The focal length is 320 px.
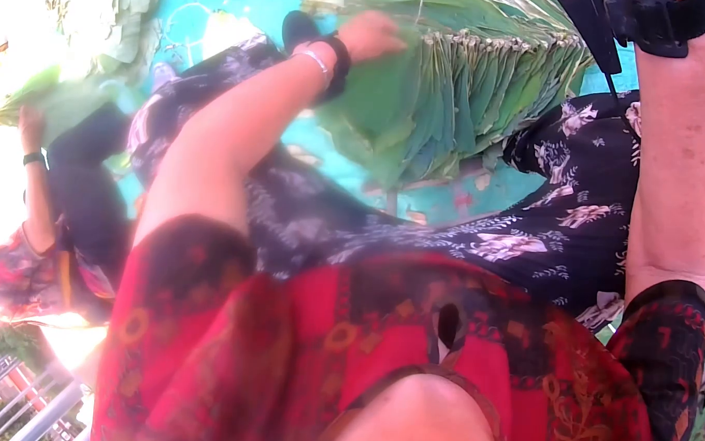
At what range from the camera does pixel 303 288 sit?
0.235m

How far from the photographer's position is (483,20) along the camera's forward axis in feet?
1.549

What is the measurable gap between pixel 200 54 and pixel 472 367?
0.973 metres

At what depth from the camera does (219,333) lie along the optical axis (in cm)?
14.2

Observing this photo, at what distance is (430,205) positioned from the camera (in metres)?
0.765

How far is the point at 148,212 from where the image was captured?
0.225 metres

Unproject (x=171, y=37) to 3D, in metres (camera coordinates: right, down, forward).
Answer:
(-0.551, -0.587, 0.764)

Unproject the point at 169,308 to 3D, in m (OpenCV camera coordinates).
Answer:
(-0.107, 0.053, 0.161)

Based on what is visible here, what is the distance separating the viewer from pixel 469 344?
195mm

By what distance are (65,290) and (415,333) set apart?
919 mm

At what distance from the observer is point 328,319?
0.679 feet

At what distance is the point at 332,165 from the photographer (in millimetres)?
781

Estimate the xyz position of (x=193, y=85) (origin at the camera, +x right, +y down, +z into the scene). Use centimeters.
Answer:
(-18.8, -16.7, 32.7)

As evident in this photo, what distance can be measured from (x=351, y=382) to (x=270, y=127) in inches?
9.74

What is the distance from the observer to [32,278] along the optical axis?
18.71 inches
